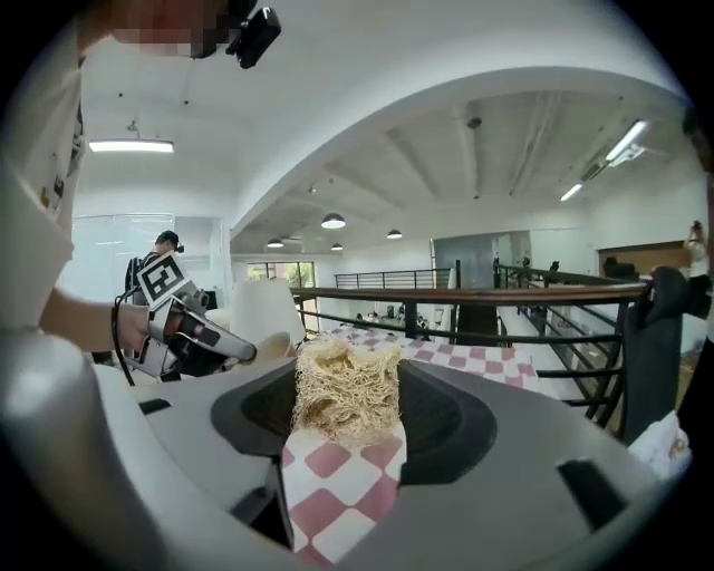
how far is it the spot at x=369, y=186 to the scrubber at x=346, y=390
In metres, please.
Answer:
About 5.0m.
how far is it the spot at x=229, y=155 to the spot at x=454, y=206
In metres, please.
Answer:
About 6.2m.
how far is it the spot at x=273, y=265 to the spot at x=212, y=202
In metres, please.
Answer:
About 3.7m.
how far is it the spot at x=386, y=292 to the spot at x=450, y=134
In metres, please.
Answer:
About 3.6m.
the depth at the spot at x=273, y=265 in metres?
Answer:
About 6.0m.
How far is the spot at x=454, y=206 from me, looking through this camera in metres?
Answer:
About 4.9m.
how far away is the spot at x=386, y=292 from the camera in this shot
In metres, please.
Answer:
About 1.0m.
